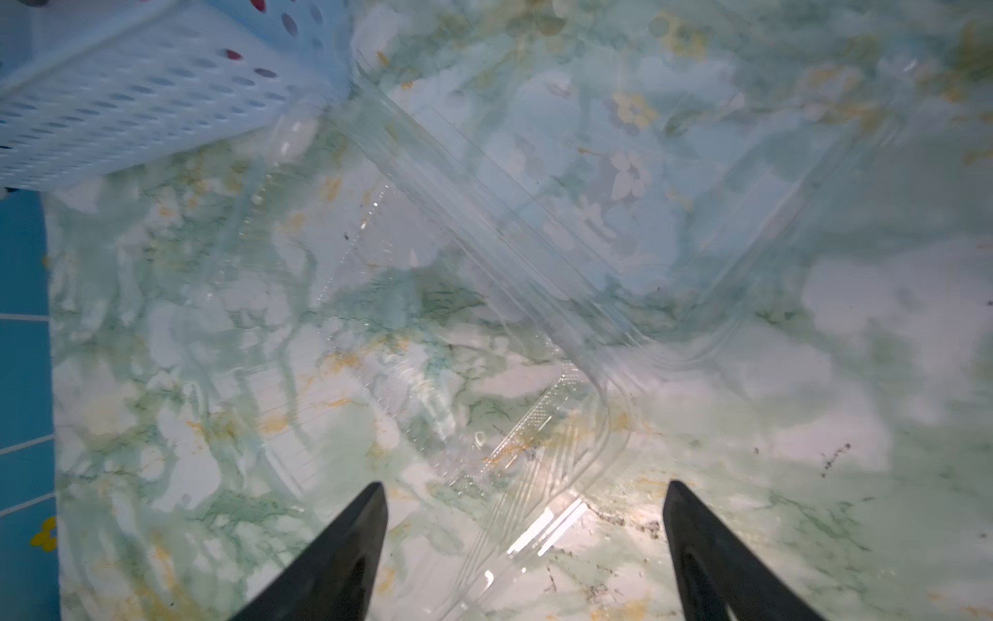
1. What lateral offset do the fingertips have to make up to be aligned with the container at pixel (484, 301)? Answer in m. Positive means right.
-0.017
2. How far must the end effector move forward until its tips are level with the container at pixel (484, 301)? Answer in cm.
9.4
